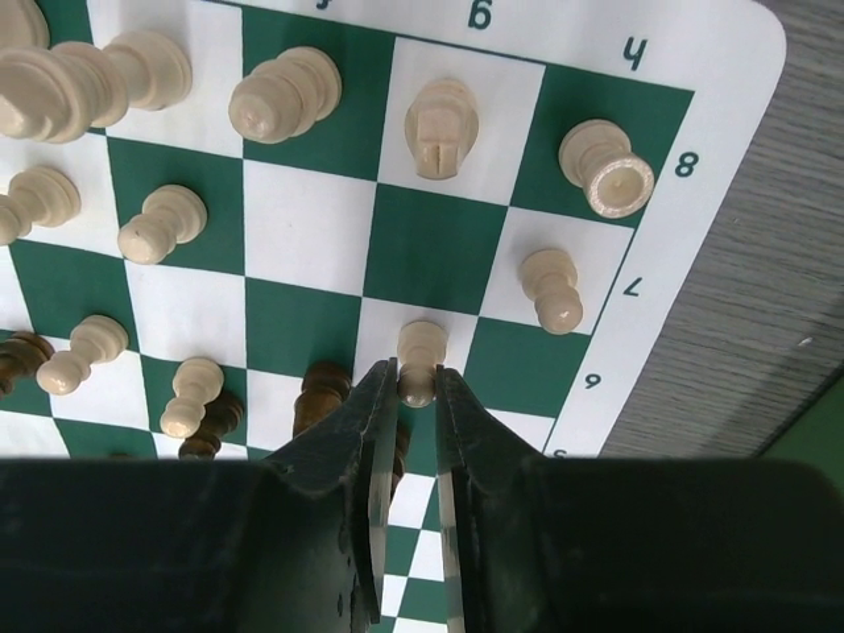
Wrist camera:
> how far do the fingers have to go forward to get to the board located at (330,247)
Roughly 3.1 centimetres
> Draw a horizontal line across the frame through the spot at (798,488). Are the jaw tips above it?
Yes
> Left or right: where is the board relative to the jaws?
Left
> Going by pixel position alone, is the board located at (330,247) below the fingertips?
No
